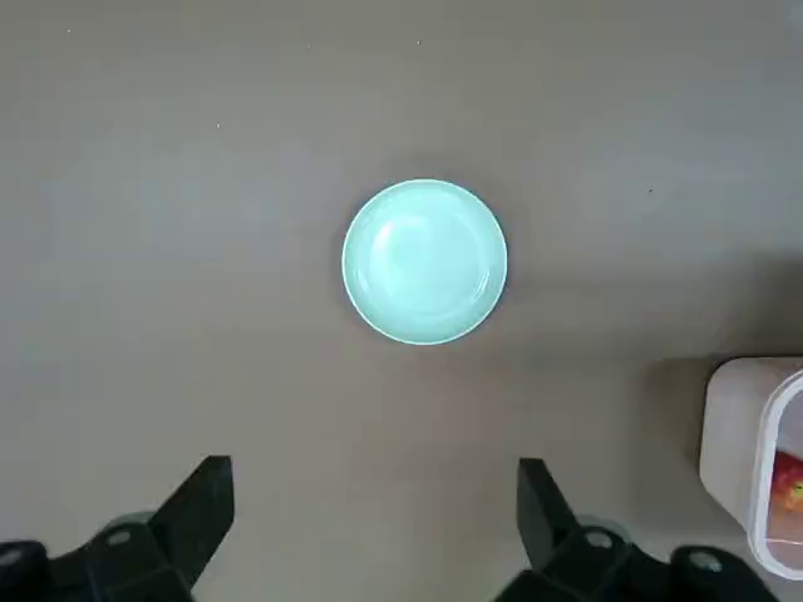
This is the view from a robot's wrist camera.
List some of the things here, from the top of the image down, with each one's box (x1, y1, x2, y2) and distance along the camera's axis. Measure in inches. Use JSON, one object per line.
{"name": "light green plate", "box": [343, 179, 507, 345], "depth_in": 23.8}
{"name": "white plastic container", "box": [700, 357, 803, 581], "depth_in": 20.4}

